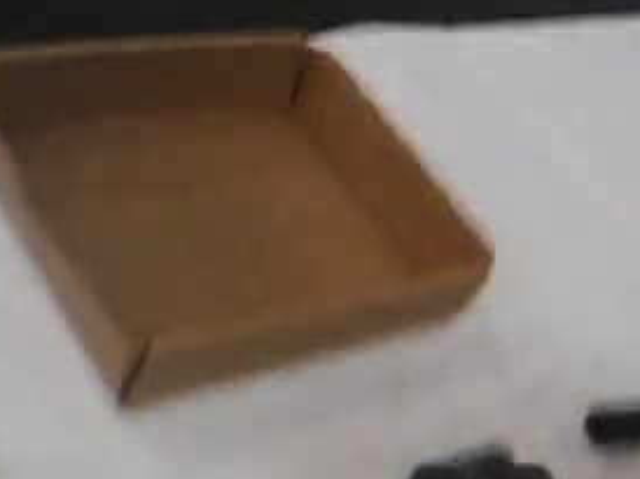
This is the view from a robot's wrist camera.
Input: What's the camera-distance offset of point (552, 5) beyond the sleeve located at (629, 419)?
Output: ~261 mm
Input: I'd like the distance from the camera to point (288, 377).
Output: ~436 mm
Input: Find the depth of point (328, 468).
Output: ~413 mm
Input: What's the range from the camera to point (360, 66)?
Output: ~594 mm
